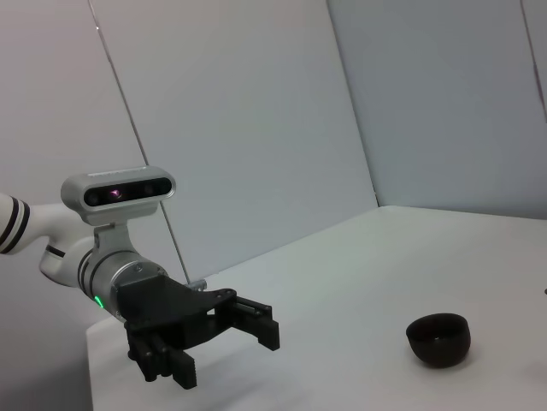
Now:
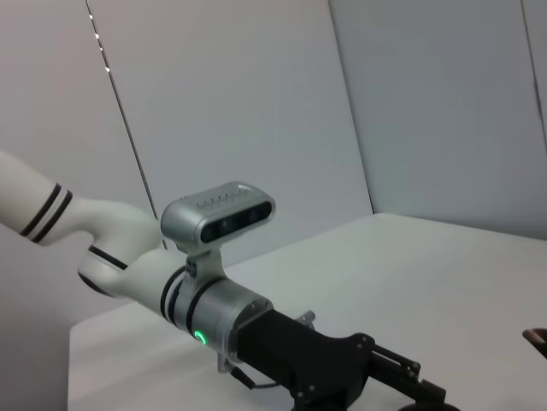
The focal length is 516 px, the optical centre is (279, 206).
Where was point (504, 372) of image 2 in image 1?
[519, 342]
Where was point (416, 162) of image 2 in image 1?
[419, 153]
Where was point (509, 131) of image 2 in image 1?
[510, 116]
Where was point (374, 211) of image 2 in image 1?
[379, 205]
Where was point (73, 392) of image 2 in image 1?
[93, 386]
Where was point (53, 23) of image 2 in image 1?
[59, 29]
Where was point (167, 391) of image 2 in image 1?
hidden
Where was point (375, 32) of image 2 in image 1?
[374, 27]
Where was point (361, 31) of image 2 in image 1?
[359, 27]
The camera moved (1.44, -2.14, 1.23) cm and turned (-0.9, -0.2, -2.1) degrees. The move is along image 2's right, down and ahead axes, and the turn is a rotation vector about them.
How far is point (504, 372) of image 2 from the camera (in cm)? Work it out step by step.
In image 1: (519, 342)
Lens distortion: small
Corrected for the turn = (519, 342) rotated by (0.9, 0.2, 2.1) degrees = (515, 342)
Disparity in y = 342 - 372 = -30 px
Pixels from centre = 342 - 206 = 136 px
Depth = (focal length × move down - pixels from centre × move ahead) / disparity = (516 × (-2.14) - 136 × 1.23) / (-30) = (-1104.24 - 167.28) / (-30) = -1271.52 / (-30) = 42.4 cm
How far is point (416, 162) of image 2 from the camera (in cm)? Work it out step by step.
In image 1: (419, 153)
Lens distortion: small
Corrected for the turn = (419, 153) rotated by (0.9, 0.2, 2.1) degrees = (423, 150)
Disparity in y = 150 - 162 = -12 px
Pixels from centre = 150 - 206 = -56 px
Depth = (focal length × move down - pixels from centre × move ahead) / disparity = (516 × (-2.14) - (-56) × 1.23) / (-12) = (-1104.24 - (-68.88)) / (-12) = -1035.36 / (-12) = 86.3 cm
